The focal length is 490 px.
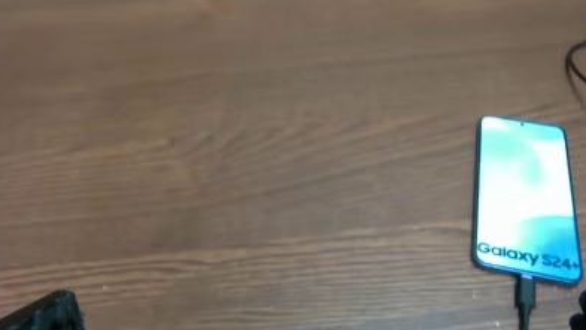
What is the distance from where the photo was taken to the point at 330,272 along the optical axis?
1.164 ft

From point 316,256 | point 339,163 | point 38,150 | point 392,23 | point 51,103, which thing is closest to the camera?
point 316,256

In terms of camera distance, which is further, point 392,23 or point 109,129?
point 392,23

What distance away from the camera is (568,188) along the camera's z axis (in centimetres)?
38.2

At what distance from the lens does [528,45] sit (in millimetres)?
519

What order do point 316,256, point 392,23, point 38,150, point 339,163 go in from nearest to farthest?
point 316,256 → point 339,163 → point 38,150 → point 392,23

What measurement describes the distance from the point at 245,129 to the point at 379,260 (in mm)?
179

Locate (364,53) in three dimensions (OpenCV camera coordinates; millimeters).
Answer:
(79, -123, 525)

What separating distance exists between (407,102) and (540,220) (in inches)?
6.57

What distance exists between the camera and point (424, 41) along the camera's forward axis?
1.753 feet

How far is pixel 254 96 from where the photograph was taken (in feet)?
1.595

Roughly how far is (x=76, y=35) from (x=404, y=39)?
381 mm

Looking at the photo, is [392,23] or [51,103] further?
[392,23]

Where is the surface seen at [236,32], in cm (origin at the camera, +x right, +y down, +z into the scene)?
(-6.5, -15.4, 56.1)

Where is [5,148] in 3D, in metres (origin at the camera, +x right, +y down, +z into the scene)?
(-0.263, -0.015, 0.455)

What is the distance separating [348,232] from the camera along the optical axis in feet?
1.236

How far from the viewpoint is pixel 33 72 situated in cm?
52.9

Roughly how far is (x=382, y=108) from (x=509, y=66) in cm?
15.4

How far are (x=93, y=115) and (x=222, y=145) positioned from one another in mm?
139

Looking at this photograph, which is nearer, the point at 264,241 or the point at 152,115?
the point at 264,241

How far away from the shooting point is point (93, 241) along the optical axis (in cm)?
38.4

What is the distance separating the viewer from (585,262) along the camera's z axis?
34.8 cm

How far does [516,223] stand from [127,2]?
1.710ft
